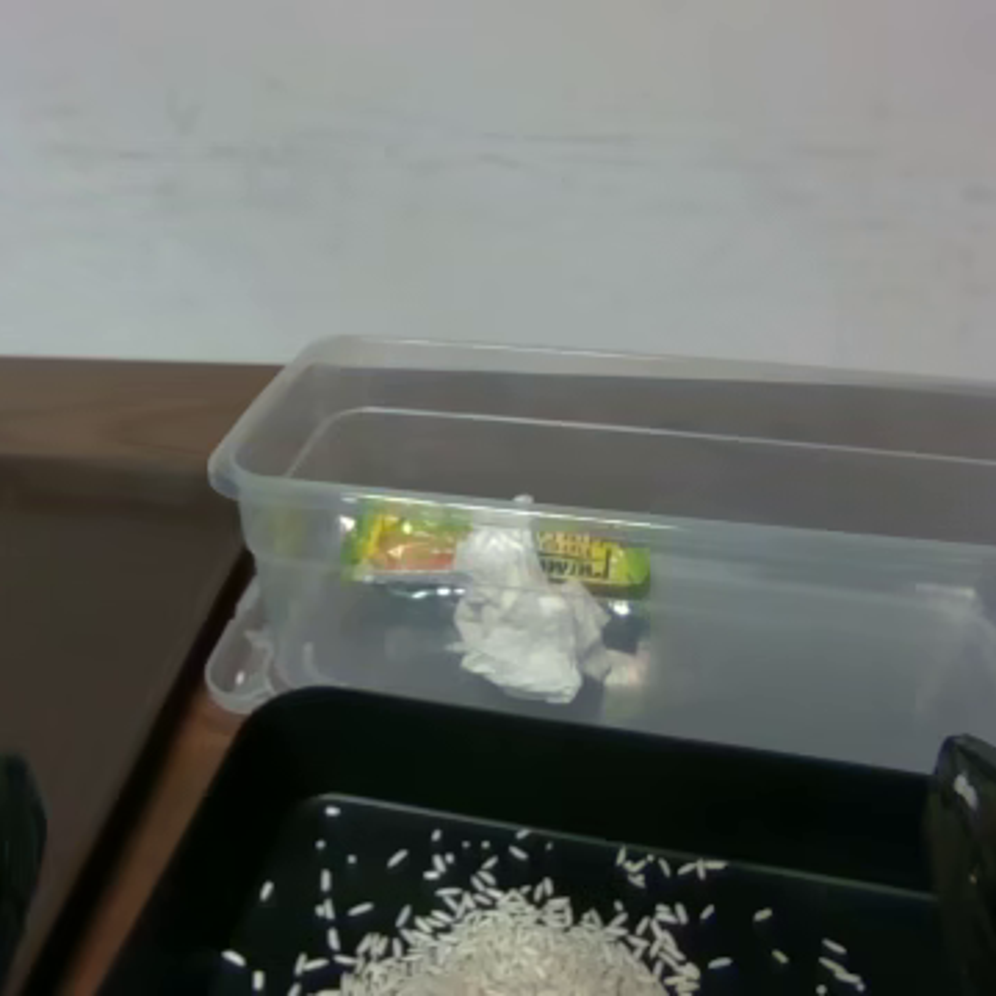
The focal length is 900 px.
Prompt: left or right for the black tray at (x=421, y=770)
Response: Left.

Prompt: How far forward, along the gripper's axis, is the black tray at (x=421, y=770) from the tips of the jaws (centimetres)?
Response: 15.2 cm.

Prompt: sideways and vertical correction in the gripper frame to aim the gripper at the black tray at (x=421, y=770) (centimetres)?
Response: 1.5 cm to the left and 12.8 cm down.

